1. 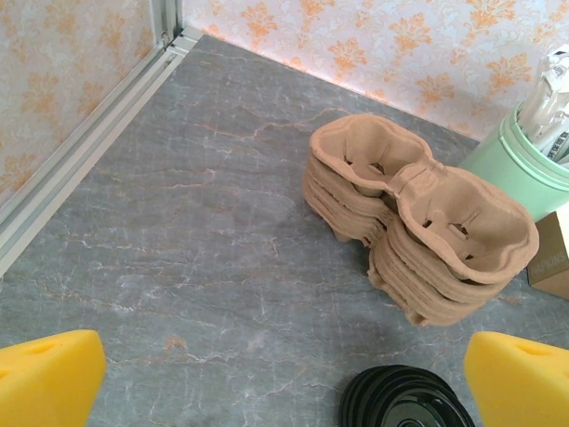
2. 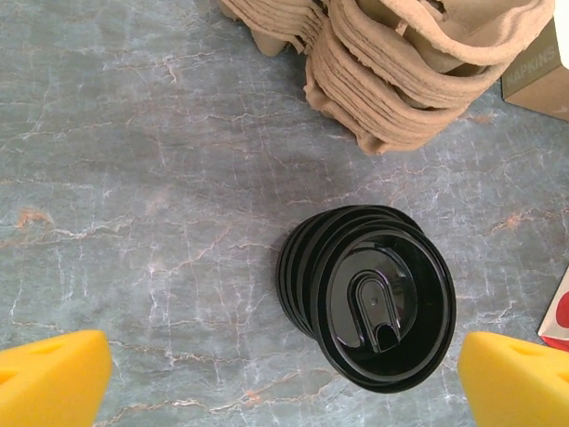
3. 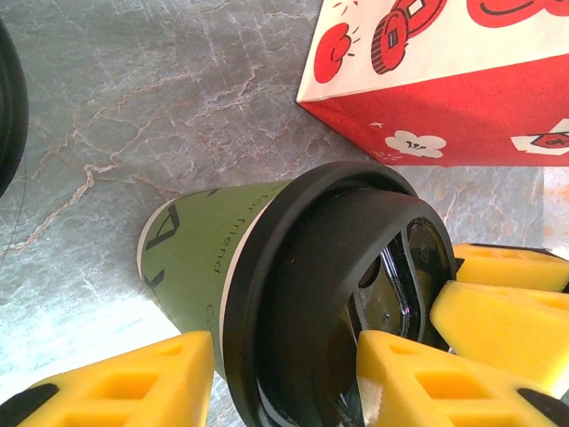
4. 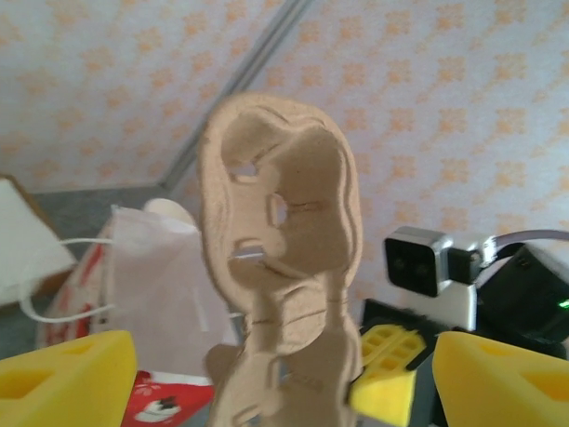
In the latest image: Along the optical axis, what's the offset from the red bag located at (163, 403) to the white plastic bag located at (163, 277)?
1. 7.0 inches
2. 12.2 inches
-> 1
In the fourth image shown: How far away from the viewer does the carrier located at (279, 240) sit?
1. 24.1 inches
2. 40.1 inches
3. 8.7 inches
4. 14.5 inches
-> 3
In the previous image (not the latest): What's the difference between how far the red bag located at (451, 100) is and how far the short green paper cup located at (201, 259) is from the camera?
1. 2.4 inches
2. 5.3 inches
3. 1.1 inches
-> 1
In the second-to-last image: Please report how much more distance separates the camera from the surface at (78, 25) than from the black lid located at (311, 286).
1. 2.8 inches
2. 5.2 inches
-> 1
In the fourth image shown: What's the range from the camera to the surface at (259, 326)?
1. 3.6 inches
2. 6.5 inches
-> 2
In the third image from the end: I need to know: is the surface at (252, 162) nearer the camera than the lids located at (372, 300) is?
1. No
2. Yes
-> 1
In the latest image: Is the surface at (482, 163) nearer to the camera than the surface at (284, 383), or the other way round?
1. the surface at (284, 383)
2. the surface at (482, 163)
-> 1
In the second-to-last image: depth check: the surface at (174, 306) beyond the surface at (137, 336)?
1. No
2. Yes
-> 1
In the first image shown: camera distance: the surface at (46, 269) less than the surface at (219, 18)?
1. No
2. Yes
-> 2
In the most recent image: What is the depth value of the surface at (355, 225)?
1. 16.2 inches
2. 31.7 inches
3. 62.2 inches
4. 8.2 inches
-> 4
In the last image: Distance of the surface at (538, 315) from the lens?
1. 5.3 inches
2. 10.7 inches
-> 2
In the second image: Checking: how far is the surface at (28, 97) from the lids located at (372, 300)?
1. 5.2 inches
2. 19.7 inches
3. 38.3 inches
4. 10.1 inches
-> 4
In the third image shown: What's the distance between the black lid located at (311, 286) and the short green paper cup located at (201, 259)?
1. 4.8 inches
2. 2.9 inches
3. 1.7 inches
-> 3
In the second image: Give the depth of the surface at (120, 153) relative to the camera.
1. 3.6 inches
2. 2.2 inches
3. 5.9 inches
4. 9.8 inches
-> 4
